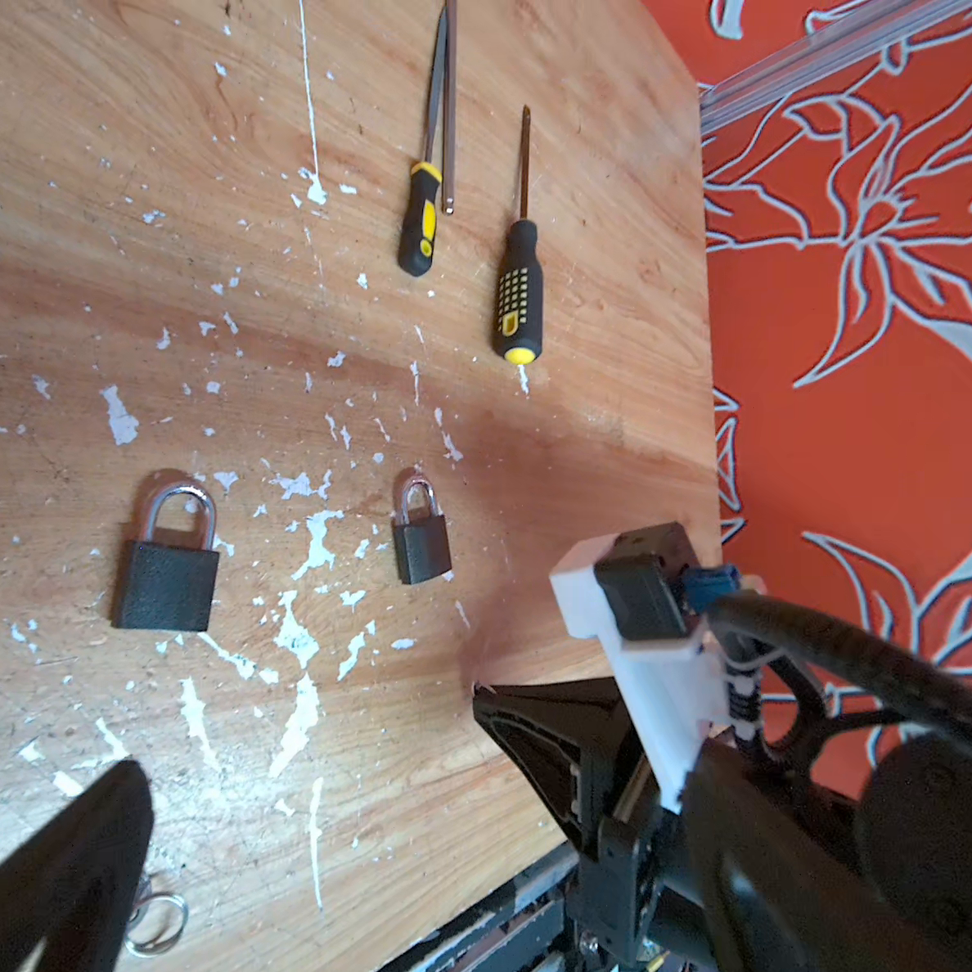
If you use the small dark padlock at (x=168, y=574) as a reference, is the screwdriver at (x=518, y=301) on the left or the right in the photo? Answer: Right
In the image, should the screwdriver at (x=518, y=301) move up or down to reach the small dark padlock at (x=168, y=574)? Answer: Down
